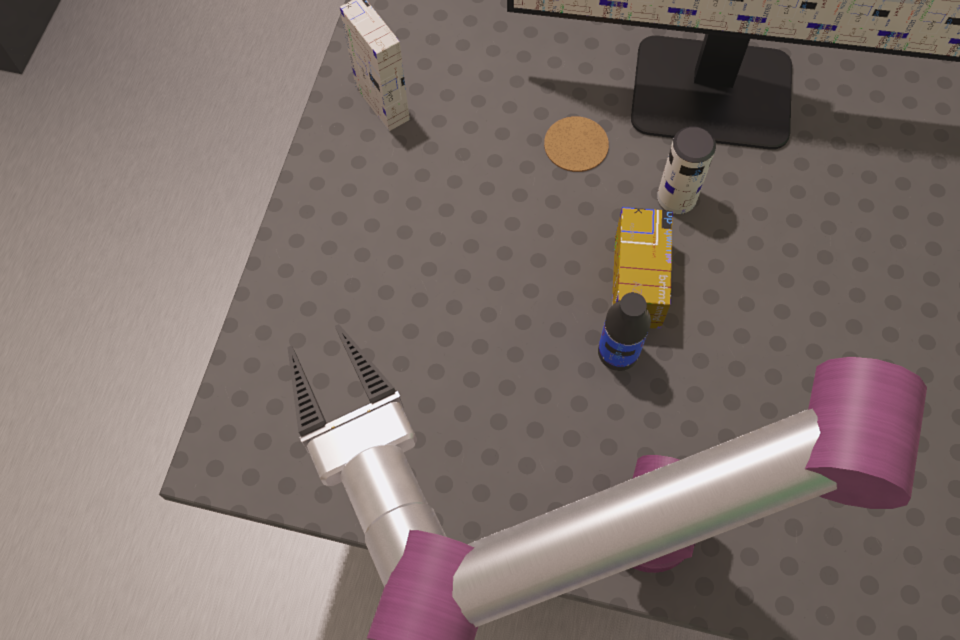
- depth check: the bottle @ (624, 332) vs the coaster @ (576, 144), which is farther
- The coaster
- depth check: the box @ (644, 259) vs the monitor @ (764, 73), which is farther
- The monitor
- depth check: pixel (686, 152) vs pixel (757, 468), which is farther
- Pixel (686, 152)
